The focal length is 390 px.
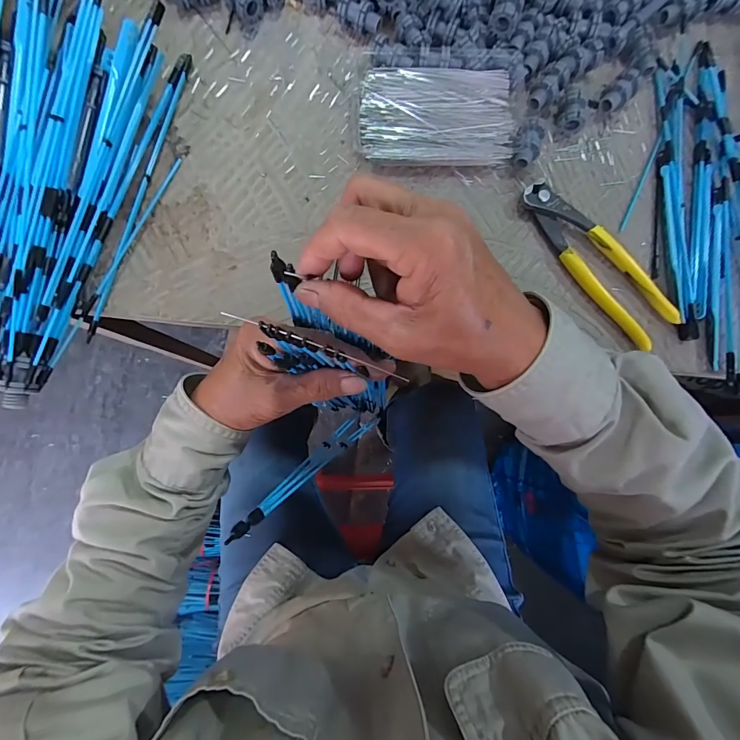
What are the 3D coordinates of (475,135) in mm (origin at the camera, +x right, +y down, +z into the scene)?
(91, -202, 337)

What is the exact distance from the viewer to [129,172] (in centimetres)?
32.2

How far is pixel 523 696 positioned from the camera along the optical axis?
0.206m

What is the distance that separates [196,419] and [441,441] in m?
0.321

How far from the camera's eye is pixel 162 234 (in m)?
0.328

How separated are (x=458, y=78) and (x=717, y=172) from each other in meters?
0.238

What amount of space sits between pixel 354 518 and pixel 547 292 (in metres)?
0.862

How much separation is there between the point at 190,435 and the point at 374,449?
83.2cm

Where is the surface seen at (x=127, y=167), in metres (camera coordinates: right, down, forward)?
(-0.199, -0.166, 0.321)

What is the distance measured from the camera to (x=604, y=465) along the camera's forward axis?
0.210 metres

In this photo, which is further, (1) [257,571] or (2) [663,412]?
(1) [257,571]

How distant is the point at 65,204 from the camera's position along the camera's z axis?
0.287m

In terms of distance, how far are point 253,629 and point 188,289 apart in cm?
37.2

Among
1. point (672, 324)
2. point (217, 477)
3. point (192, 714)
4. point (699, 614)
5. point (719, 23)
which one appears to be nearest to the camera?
point (699, 614)

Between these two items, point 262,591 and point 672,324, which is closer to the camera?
point 672,324

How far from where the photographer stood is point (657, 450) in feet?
0.639

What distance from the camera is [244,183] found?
1.105ft

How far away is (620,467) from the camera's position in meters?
0.206

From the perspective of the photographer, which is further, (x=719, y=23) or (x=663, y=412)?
(x=719, y=23)

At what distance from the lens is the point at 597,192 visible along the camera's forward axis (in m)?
0.346

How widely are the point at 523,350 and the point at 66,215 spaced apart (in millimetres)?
331

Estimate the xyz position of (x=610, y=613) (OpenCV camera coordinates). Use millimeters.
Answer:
(140, 142, 227)

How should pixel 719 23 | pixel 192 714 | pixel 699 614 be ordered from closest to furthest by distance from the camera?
pixel 699 614, pixel 192 714, pixel 719 23
